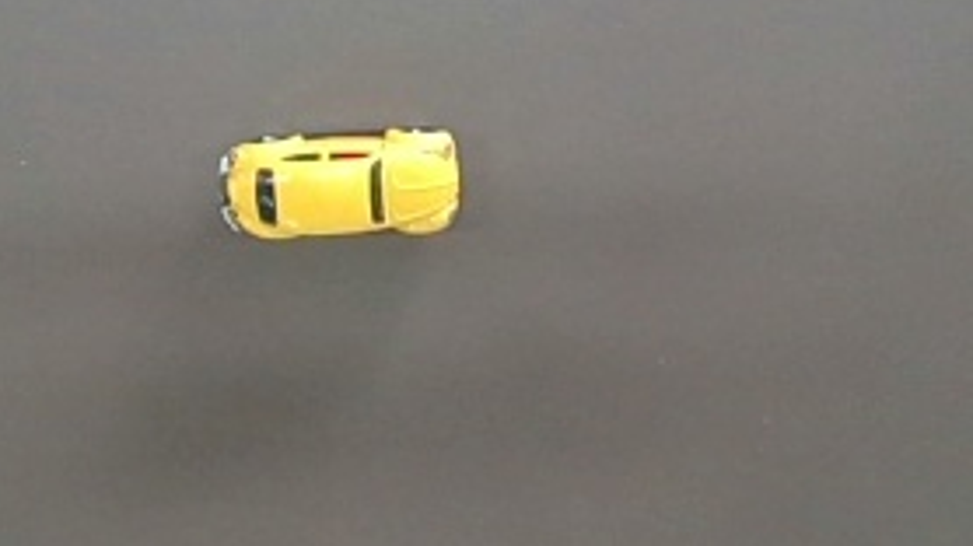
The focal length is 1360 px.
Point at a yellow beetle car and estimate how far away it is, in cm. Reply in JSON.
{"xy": [288, 183], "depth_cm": 60.5}
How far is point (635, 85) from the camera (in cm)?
62.9
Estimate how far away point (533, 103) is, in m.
0.631
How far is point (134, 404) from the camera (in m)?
0.663
